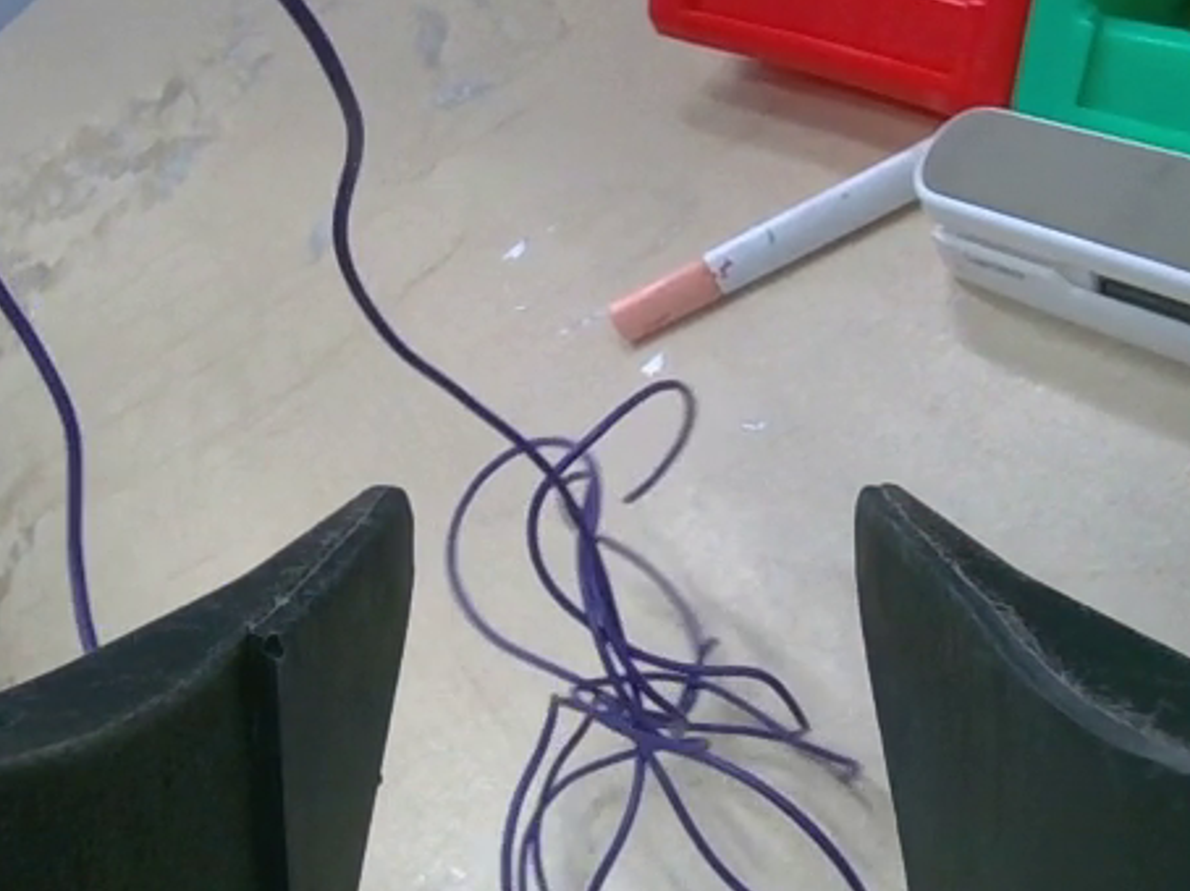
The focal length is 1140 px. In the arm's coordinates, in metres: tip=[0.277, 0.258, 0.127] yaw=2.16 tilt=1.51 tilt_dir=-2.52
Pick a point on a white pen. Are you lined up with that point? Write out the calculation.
White pen: pixel (871, 195)
Where the gripper would land if lowered vertically: (870, 754)
Gap right in the image ≈ 0.020 m
Gap up in the image ≈ 0.137 m
Image right, in the arm's axes = (cos(yaw), sin(yaw)) = (cos(2.16), sin(2.16)) = (-0.556, 0.831)
Image up, in the arm's axes = (-sin(yaw), cos(yaw)) = (-0.831, -0.556)
Move = gap right * image right + gap up * image up = 0.020 * (-0.556, 0.831) + 0.137 * (-0.831, -0.556) = (-0.125, -0.060) m
Goal = tip + move = (0.277, 0.258) + (-0.125, -0.060) = (0.152, 0.198) m
Length of the move = sqrt((-0.125)^2 + (-0.060)^2) = 0.139 m
Lined up (within 0.02 m)? 0.139 >= 0.02, so no
